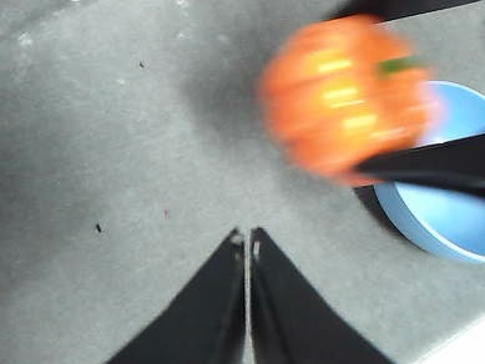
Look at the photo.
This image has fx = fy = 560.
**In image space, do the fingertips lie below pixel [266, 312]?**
No.

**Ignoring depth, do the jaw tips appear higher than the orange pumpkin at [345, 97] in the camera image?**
No.

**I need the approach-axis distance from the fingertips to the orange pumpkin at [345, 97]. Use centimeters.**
Something like 11.3 cm.

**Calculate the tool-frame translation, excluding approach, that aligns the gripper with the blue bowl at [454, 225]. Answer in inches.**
It's 6.1 in right and 6.3 in down in the gripper's frame.

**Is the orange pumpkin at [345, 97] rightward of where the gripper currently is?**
Yes

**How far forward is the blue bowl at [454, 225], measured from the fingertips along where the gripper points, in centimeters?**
The blue bowl at [454, 225]: 26.7 cm.

